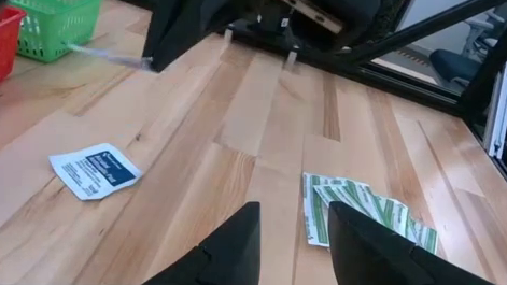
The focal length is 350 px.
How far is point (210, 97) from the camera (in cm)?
38.9
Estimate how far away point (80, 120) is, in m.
0.291
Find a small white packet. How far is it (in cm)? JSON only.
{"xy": [94, 170], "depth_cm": 25.1}
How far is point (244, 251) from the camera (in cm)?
7.3
